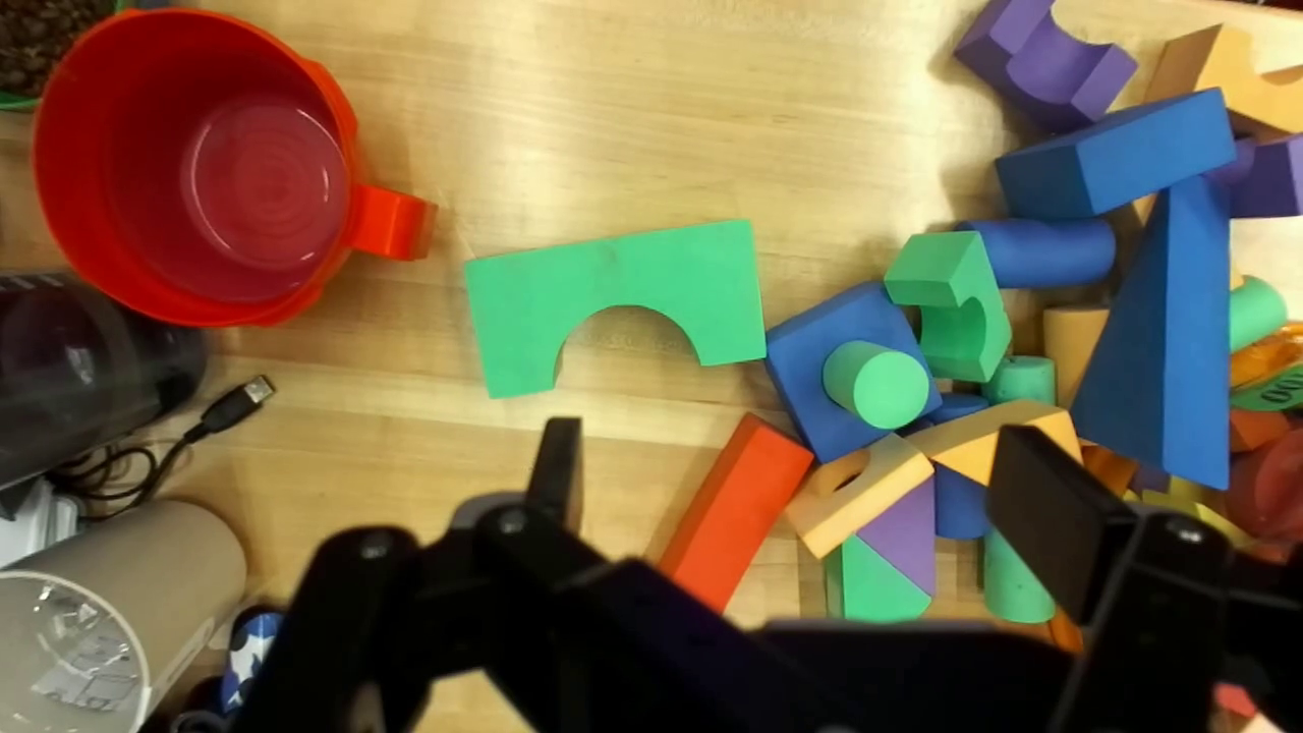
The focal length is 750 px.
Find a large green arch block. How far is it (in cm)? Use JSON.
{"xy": [621, 274], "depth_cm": 39.1}
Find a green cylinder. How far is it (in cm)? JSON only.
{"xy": [880, 388], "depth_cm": 35.9}
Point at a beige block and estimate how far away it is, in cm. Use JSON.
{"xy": [865, 499], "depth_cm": 38.0}
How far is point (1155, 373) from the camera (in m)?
0.36
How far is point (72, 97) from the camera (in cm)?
33.4
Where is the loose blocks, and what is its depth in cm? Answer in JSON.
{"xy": [1160, 337], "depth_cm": 36.8}
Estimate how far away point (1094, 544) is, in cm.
12.4
